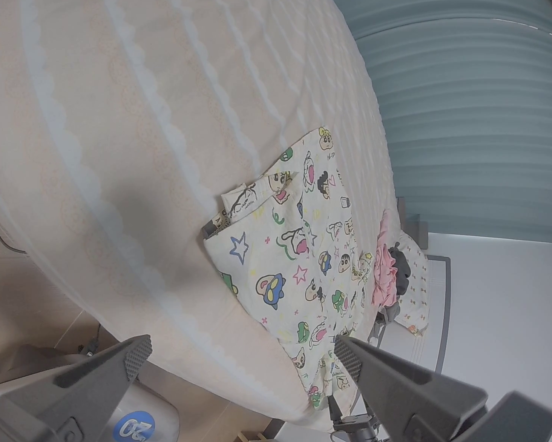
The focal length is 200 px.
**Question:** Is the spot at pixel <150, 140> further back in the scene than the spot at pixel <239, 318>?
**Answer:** No.

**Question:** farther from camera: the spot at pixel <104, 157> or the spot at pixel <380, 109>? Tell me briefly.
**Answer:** Probably the spot at pixel <380, 109>.

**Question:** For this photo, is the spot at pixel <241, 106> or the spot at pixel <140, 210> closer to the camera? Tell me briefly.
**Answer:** The nearer one is the spot at pixel <140, 210>.

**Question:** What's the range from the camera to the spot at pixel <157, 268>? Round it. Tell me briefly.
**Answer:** Its depth is about 5 inches.

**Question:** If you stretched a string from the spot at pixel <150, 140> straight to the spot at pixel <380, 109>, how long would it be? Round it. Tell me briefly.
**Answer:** Approximately 63 inches.

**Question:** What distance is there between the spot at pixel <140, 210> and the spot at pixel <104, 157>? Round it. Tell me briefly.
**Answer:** Straight line: 2 inches.

